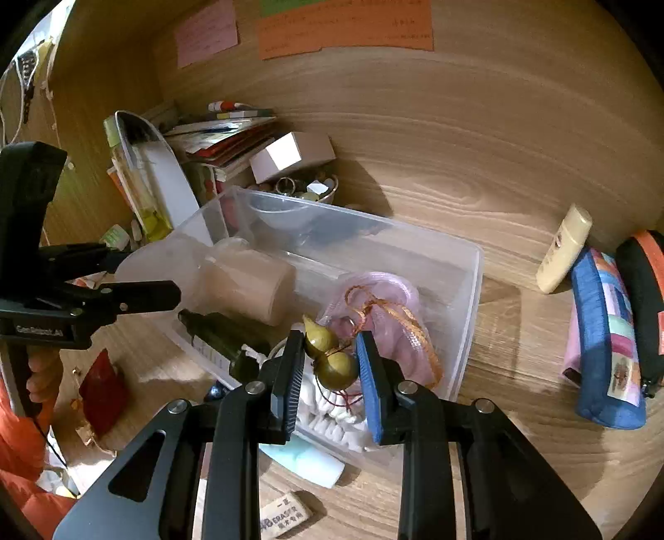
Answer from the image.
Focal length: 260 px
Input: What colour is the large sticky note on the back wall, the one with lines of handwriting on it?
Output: Orange
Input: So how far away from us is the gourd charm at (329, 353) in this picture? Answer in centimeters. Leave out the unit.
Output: 11.2
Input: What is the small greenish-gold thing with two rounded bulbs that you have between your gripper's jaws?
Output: A gourd-shaped charm
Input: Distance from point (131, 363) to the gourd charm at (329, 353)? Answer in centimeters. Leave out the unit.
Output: 23.8
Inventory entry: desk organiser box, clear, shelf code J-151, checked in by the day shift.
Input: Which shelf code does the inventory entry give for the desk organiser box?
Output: The entry gives the shelf code as J-151.
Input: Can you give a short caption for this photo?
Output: Robot gripper holding a small ornament over a desk box
